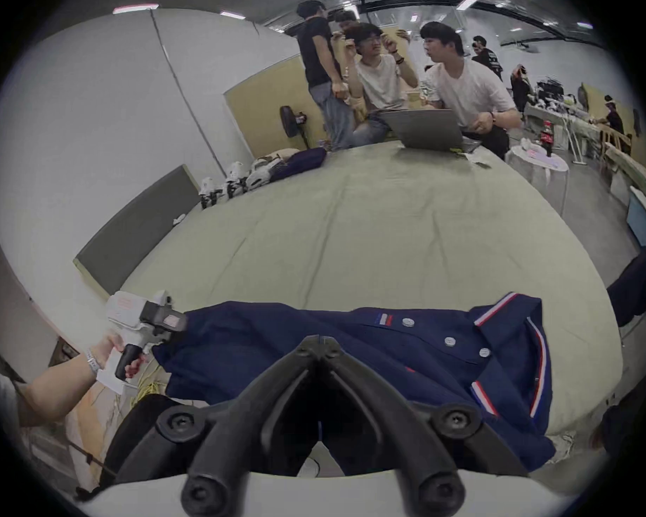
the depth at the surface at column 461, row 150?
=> It's about 0.570 metres away.
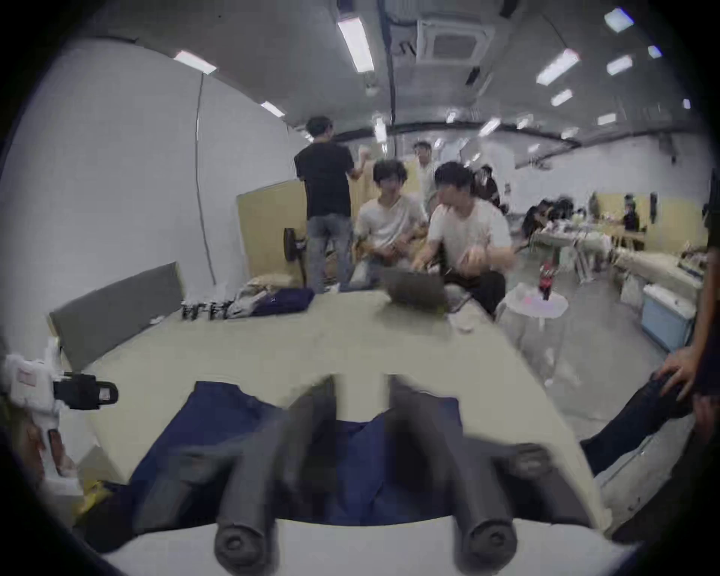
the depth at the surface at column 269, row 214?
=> It's about 2.099 metres away.
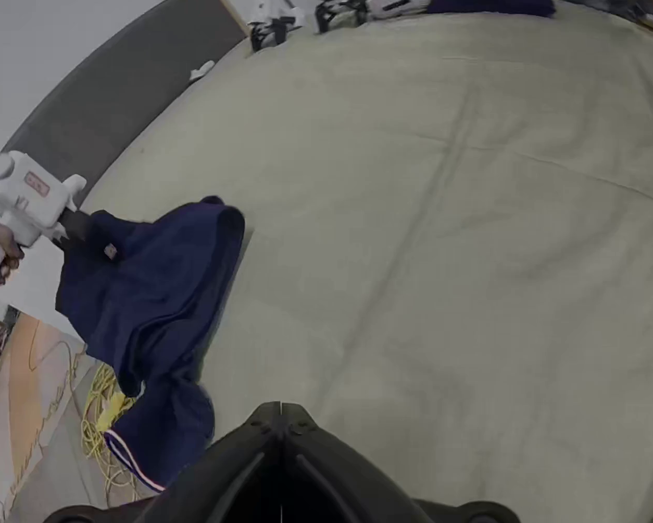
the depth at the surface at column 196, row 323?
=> It's about 0.254 metres away.
